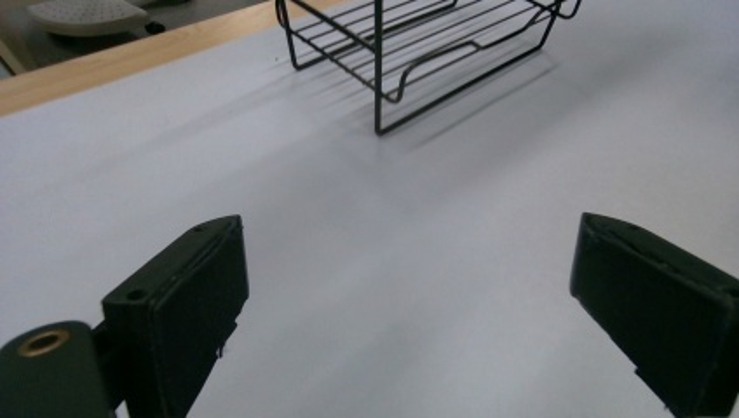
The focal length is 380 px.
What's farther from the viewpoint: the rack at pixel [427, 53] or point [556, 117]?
rack at pixel [427, 53]

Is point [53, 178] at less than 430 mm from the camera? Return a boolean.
true

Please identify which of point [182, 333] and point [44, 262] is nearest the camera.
point [182, 333]

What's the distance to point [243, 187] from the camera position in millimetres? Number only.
232

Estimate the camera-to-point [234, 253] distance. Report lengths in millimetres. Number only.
87

